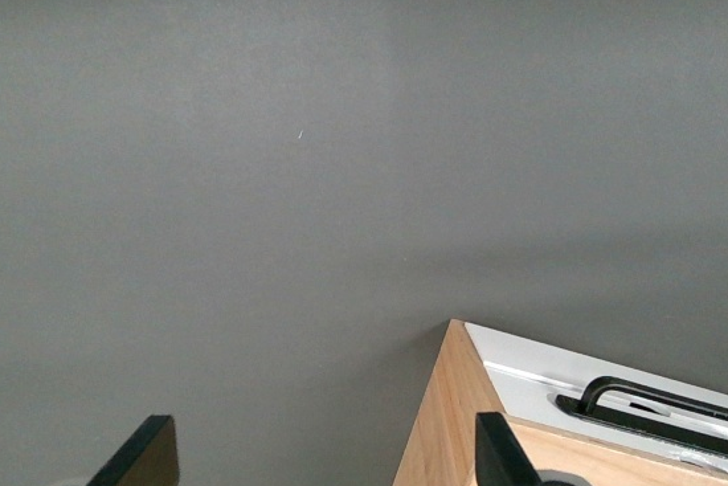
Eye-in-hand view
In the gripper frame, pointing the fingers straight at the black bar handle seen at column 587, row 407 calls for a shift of 8 inches right and 3 inches down.
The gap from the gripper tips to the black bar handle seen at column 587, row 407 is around 12 inches.
